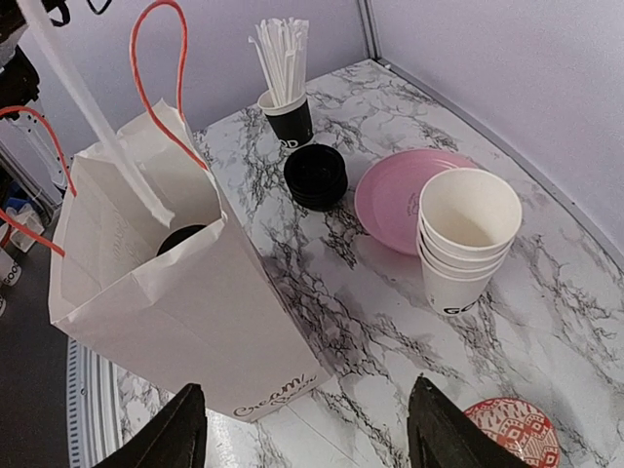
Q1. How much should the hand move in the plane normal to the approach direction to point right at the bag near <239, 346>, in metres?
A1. It's 0.046m to the left and 0.082m down.

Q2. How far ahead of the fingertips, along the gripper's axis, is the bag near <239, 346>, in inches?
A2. The bag near <239, 346>: 4.1in.

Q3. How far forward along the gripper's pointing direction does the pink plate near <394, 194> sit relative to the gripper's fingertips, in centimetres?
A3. 39.6cm in the pointing direction.

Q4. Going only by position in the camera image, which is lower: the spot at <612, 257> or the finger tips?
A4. In the camera image, the finger tips appear lower than the spot at <612, 257>.

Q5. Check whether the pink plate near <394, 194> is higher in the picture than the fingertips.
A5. Yes.

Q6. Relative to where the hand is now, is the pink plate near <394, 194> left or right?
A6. Confirmed: right.

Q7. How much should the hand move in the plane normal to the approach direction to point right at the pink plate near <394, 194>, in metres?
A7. You'd move 0.134m to the right and 0.074m down.

